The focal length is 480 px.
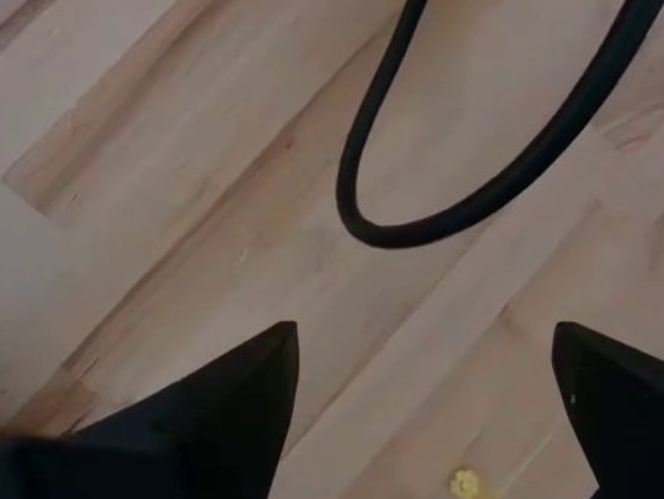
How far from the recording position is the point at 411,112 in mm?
308

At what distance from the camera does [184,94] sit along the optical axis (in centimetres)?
29.7

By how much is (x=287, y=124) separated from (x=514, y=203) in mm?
157

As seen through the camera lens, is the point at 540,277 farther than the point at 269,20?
Yes

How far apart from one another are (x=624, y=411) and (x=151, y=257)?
27.5 cm

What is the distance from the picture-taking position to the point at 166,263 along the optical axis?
0.987 ft

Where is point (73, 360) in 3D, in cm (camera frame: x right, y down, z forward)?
(-15.0, 6.5, 29.9)

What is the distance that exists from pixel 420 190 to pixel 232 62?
138 mm

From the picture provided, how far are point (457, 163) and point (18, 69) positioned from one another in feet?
0.851

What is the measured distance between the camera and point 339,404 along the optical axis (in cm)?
31.3

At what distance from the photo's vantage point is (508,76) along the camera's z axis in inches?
12.29

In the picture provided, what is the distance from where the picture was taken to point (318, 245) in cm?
30.7

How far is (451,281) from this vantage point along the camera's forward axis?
315mm

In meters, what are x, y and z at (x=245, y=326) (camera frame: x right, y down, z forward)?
(-0.053, 0.048, 0.306)

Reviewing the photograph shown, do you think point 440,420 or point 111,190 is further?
point 440,420

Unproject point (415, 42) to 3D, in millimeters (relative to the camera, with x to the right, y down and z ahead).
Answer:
(54, -132, 306)

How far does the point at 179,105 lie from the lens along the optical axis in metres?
0.298

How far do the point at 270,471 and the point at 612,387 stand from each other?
6.2cm

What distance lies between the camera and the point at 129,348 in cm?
30.1

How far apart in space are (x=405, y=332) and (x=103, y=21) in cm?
25.6
